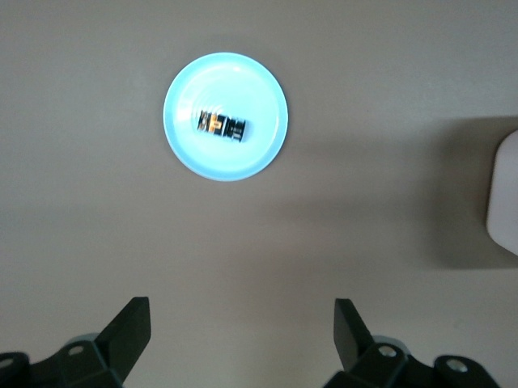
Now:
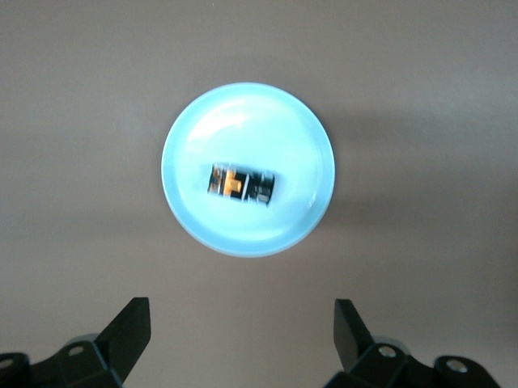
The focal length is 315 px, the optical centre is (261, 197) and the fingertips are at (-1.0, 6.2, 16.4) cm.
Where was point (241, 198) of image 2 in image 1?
[221, 134]
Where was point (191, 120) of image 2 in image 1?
[185, 79]
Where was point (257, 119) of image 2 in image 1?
[234, 79]
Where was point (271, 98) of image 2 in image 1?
[244, 64]
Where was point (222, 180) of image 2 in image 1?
[208, 121]
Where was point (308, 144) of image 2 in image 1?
[269, 99]
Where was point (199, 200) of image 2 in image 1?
[190, 136]
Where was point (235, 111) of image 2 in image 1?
[218, 73]
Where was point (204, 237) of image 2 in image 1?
[193, 164]
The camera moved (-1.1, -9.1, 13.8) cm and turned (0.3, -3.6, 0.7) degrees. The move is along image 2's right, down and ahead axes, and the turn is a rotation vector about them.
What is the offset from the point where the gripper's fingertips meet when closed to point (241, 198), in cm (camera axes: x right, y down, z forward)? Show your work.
Same point in image 1: (221, 134)
Lens distortion: small
Corrected for the turn = (221, 134) rotated by (-0.3, 3.6, -0.7) degrees = (240, 136)
Disparity in y = 136 - 198 = -62 px
Pixels from centre = 136 - 197 = -61 px
Depth = (focal length * move down - pixels from centre * move ahead) / disparity = (315 * (-9.1) - (-61) * 13.8) / (-62) = (-2866.5 - (-841.8)) / (-62) = -2024.7 / (-62) = 32.7 cm
Right of the camera = (x - centre x) * depth / focal length = (241 - 261) * 32.7 / 315 = -2.1 cm
Down from the camera = (y - centre y) * depth / focal length = (198 - 197) * 32.7 / 315 = 0.1 cm
From the fingertips = (right, down, depth) - fingertips = (-2.1, 0.1, 32.7) - (-1.0, 6.2, 16.4) = (-1.1, -6.1, 16.3) cm
Between the fingers? no
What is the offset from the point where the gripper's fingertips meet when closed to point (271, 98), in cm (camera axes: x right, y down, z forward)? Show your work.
Same point in image 1: (244, 64)
Lens distortion: small
Corrected for the turn = (244, 64) rotated by (-0.3, 3.6, -0.7) degrees = (262, 66)
Disparity in y = 66 - 98 = -32 px
Pixels from centre = 66 - 197 = -131 px
Depth = (focal length * move down - pixels from centre * move ahead) / disparity = (315 * (-9.1) - (-131) * 13.8) / (-32) = (-2866.5 - (-1807.8)) / (-32) = -1058.7 / (-32) = 33.1 cm
Right of the camera = (x - centre x) * depth / focal length = (271 - 261) * 33.1 / 315 = 1.1 cm
Down from the camera = (y - centre y) * depth / focal length = (98 - 197) * 33.1 / 315 = -10.4 cm
From the fingertips = (right, down, depth) - fingertips = (1.1, -10.4, 33.1) - (-1.0, 6.2, 16.4) = (2.1, -16.6, 16.7) cm
Between the fingers? no
